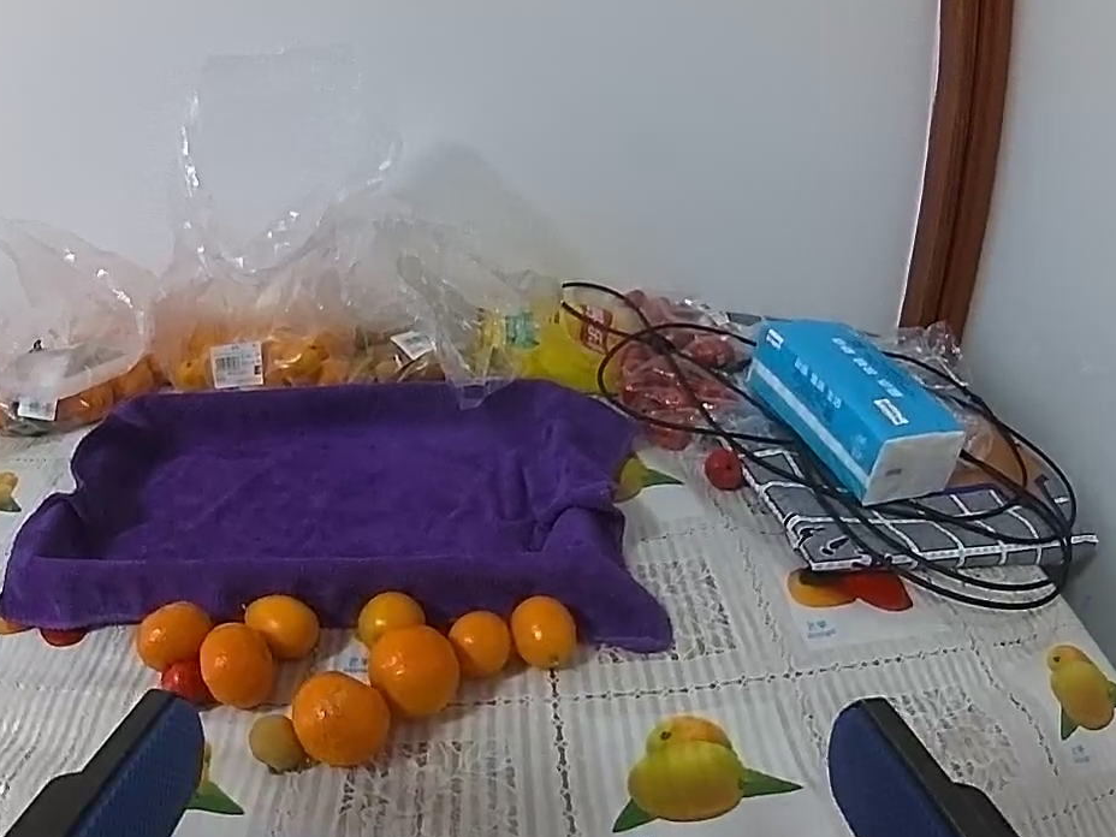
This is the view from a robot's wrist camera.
What is the larger object in real life, the oranges at (411, 669) or the blue tissue box at (850, 404)?
[A] the blue tissue box [B] the oranges
=> A
Which horizontal direction does the blue tissue box at (850, 404) take toward the oranges at (411, 669) in this image, right or left?
[A] right [B] left
=> B
What vertical direction in the picture is the oranges at (411, 669) from the blue tissue box at (850, 404), up or down?
[A] down [B] up
=> A
